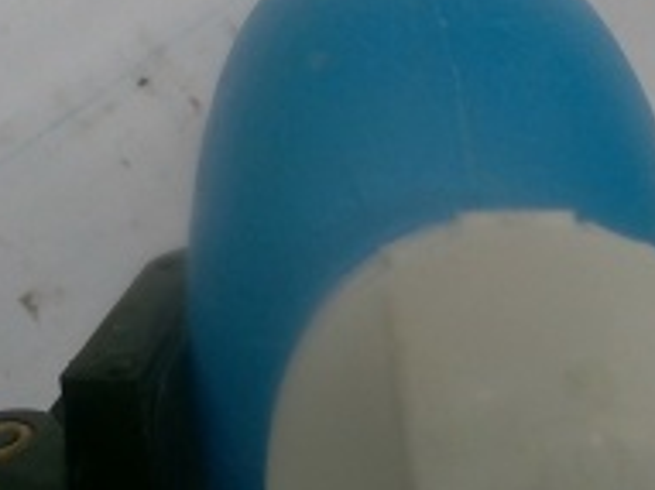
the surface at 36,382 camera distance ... 9.2 inches.
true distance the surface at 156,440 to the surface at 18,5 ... 7.6 inches.
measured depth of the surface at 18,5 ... 9.0 inches.
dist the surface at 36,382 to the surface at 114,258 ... 1.8 inches.
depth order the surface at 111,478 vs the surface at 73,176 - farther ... The surface at 73,176.
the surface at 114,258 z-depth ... 9.1 inches.
